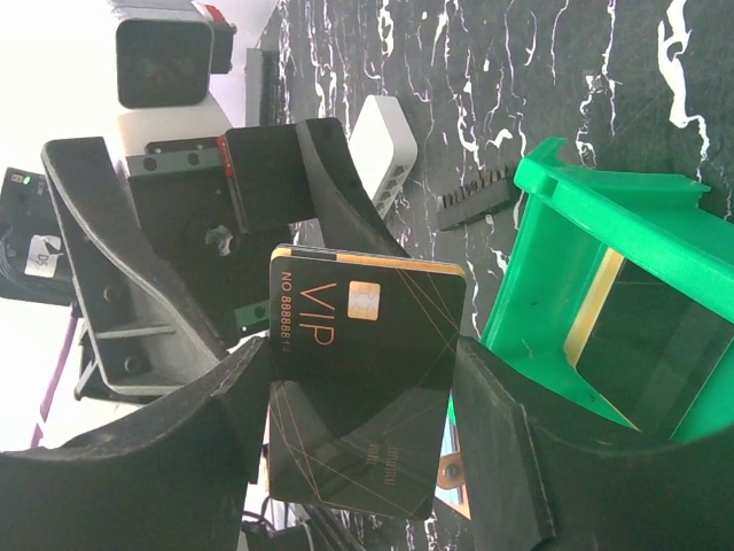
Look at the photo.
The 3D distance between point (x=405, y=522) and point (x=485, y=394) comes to 41 cm.
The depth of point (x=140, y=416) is 8 cm.
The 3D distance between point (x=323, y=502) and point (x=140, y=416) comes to 9 cm.
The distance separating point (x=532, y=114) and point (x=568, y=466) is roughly 25 cm.
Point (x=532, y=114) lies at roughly 27 cm from the camera.
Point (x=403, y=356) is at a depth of 14 cm.
